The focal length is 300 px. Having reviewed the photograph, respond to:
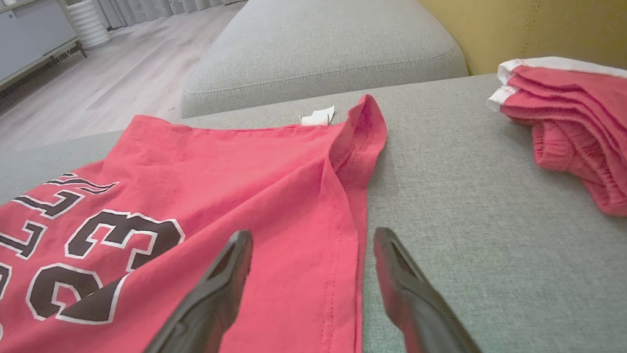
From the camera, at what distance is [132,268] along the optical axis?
19.0 centimetres

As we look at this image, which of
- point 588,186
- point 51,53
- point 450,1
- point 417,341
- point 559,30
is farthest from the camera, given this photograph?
point 51,53

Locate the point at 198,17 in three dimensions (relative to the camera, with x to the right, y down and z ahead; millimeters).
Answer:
(-1133, -1560, 3128)

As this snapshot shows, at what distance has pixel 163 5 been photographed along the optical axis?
3.46 metres

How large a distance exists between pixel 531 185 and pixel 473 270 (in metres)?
0.09

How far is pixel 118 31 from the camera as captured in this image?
3399mm

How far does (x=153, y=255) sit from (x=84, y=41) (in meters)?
3.55

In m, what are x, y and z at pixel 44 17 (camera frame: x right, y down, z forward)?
(-2.024, -1.203, 2.291)

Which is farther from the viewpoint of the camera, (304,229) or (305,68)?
(305,68)

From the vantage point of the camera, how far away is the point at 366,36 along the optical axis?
59.8cm

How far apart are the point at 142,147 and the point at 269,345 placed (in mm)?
215

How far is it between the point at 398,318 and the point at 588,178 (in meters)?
0.20

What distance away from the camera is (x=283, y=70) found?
22.59 inches

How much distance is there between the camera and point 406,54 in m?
0.55

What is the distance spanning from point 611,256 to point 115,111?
6.030 feet

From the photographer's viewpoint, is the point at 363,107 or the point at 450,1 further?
the point at 450,1

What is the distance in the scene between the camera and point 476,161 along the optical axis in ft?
0.77

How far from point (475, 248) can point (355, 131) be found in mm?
125

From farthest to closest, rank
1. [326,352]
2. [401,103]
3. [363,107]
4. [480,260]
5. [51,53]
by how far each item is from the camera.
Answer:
1. [51,53]
2. [401,103]
3. [363,107]
4. [480,260]
5. [326,352]

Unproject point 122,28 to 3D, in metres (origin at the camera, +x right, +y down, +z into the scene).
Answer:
(-2.130, -1.645, 3.470)

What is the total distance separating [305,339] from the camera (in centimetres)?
14.5

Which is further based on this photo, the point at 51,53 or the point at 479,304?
the point at 51,53

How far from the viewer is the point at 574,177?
0.21m
